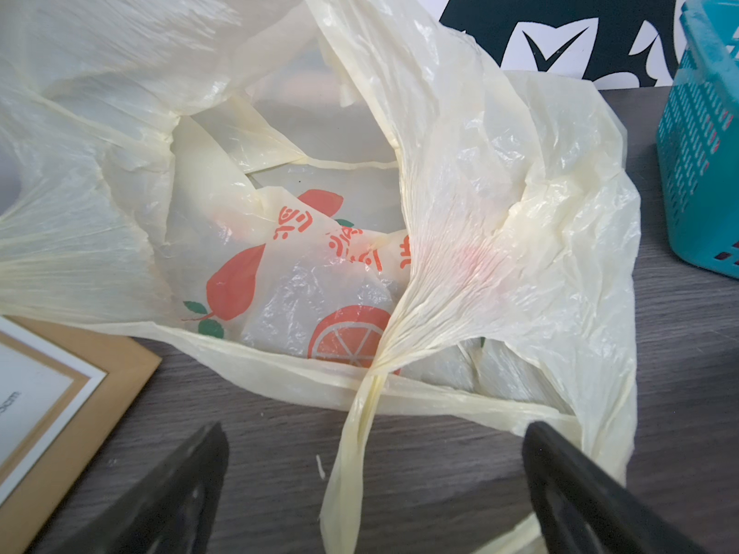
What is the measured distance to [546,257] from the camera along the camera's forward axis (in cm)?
16.0

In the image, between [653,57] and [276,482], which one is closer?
[276,482]

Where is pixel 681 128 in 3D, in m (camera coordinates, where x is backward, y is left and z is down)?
(-0.252, -0.254, -0.114)

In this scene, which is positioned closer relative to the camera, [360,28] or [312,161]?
[360,28]

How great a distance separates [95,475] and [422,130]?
0.214 metres

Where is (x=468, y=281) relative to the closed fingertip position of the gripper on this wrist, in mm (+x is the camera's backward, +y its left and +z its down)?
(-53, -48, -46)

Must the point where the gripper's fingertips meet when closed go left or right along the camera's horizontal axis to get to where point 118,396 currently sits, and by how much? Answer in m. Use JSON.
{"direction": "left", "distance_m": 0.125}

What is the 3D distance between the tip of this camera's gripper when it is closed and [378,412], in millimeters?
66

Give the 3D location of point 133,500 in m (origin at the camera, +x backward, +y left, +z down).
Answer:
(-0.066, 0.050, 0.044)

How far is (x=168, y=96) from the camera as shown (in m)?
0.144

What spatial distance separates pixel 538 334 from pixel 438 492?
0.276 feet

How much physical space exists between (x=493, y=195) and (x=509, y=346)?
70mm

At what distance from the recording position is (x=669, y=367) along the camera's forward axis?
0.180 metres

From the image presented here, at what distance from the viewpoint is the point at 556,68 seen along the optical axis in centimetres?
40.4

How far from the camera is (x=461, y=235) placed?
14.9cm

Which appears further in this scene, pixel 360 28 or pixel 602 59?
pixel 602 59

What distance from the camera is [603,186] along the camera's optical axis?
18.1 cm

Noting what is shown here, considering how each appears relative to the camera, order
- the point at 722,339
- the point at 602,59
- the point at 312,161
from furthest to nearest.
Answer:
the point at 602,59, the point at 312,161, the point at 722,339

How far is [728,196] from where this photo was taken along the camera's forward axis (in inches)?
7.54

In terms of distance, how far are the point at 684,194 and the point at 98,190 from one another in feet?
1.212

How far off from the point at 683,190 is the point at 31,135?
387mm

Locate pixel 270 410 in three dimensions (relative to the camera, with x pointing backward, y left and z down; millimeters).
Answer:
(-167, 53, 66)

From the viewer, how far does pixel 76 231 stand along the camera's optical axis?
14.2 cm

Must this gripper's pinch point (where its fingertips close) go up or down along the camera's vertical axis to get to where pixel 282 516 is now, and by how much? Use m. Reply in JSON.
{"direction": "down", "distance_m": 0.051}

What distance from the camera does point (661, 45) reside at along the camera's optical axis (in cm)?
40.3

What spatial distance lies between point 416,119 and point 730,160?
20.4 centimetres

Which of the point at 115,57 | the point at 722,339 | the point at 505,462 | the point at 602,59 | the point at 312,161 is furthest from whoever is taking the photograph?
the point at 602,59
